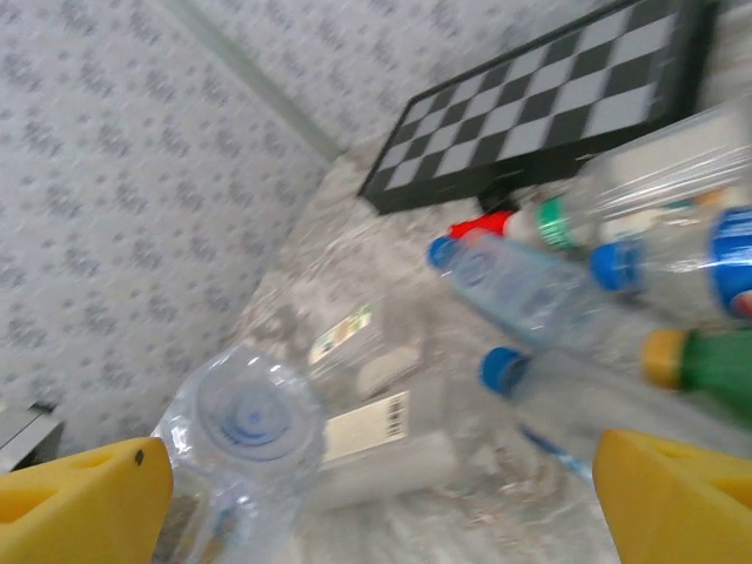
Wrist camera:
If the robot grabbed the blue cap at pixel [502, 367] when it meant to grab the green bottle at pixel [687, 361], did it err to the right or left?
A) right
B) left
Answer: B) left
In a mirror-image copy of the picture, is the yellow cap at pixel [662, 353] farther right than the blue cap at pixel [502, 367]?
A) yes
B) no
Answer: B) no
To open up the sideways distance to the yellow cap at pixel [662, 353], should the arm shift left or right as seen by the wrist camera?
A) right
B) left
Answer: B) left
